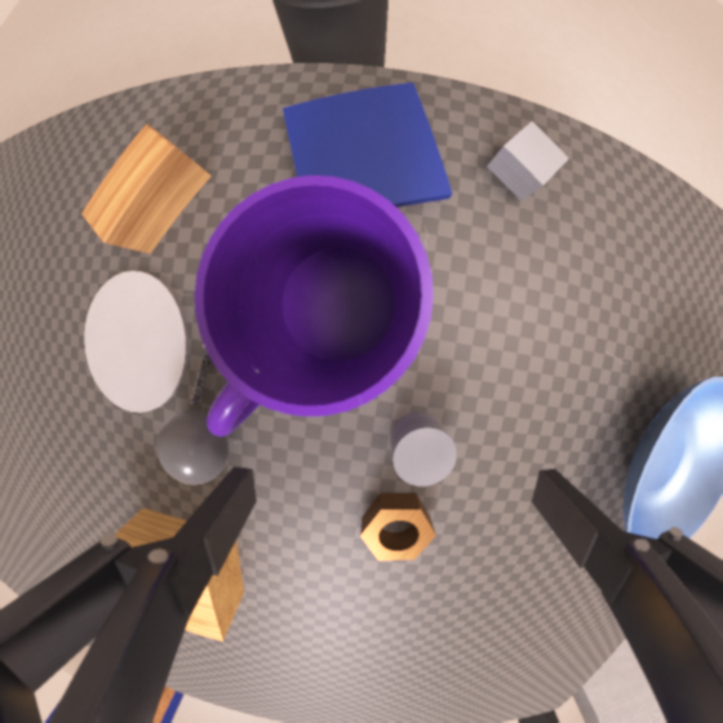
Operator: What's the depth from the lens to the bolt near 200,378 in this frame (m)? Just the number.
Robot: 0.180
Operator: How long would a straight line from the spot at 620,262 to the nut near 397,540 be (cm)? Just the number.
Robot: 23.4
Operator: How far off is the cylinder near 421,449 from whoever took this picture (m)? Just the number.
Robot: 0.161
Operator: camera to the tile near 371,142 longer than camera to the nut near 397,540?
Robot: No
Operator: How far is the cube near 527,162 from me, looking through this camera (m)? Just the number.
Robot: 0.138
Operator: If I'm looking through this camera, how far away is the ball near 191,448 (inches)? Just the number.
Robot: 6.0
